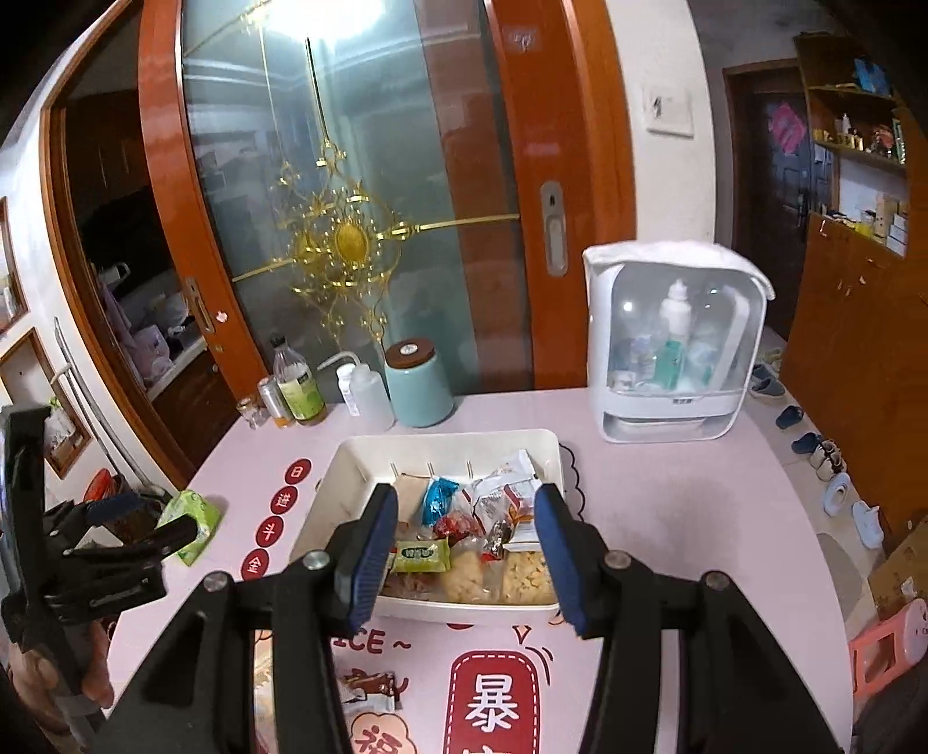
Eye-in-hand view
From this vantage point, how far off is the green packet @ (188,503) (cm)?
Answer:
The green packet @ (188,503) sits about 47.4 cm away.
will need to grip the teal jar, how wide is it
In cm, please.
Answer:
Looks like 10.1 cm.
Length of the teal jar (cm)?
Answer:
15.8 cm end to end.
